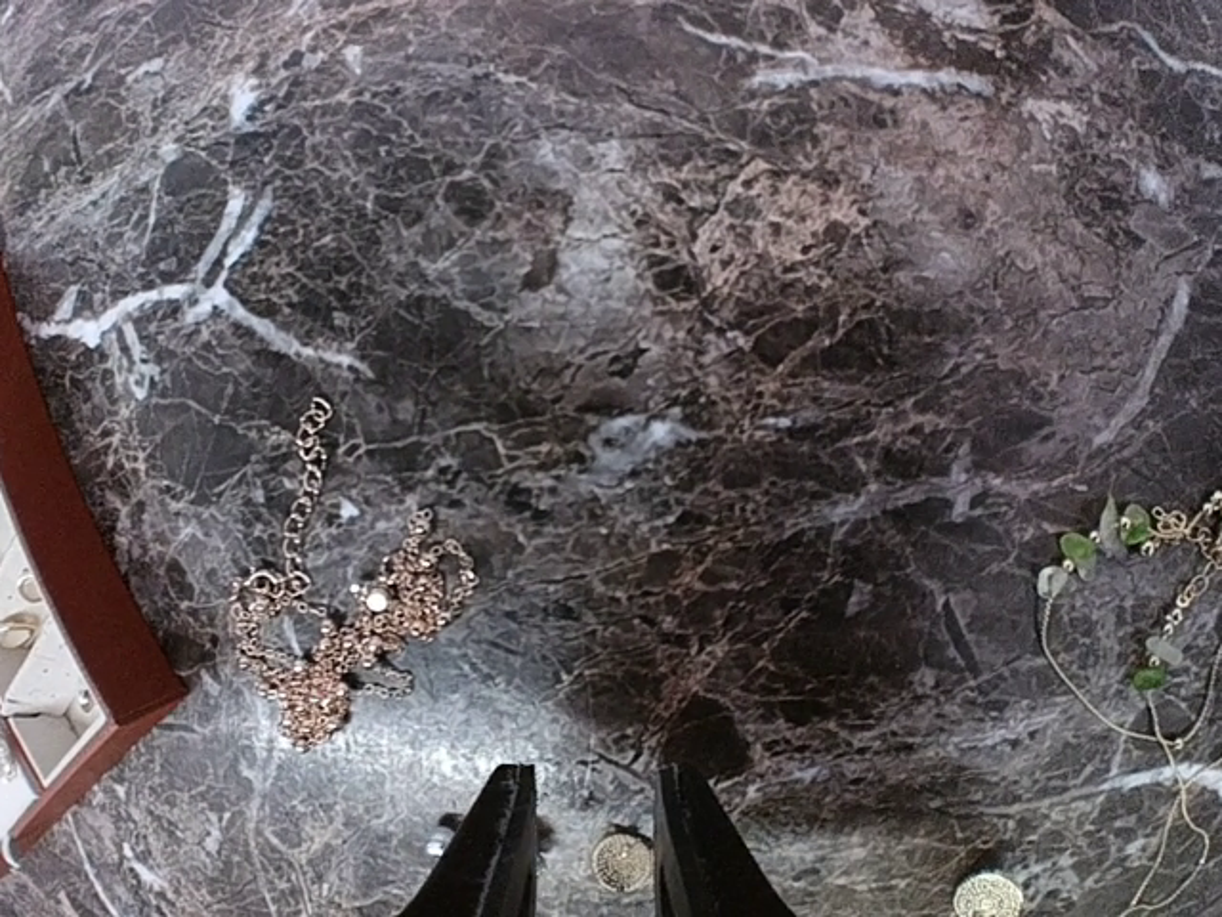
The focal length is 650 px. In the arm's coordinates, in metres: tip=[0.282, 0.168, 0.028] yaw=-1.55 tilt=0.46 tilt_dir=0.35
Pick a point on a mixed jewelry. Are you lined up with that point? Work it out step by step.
Mixed jewelry: pixel (308, 690)
Spot straight below the gripper: (611, 745)
Gap right in the image ≈ -0.063 m
Gap up in the image ≈ 0.005 m
Image right, in the arm's axes = (cos(yaw), sin(yaw)) = (cos(-1.55), sin(-1.55)) = (0.021, -1.000)
Image up, in the arm's axes = (-sin(yaw), cos(yaw)) = (1.000, 0.021)
Move = gap right * image right + gap up * image up = -0.063 * (0.021, -1.000) + 0.005 * (1.000, 0.021) = (0.004, 0.063) m
Goal = tip + move = (0.282, 0.168) + (0.004, 0.063) = (0.286, 0.231) m
Length of the move = sqrt(0.004^2 + 0.063^2) = 0.063 m
Lined up (within 0.02 m)? 0.063 >= 0.02, so no
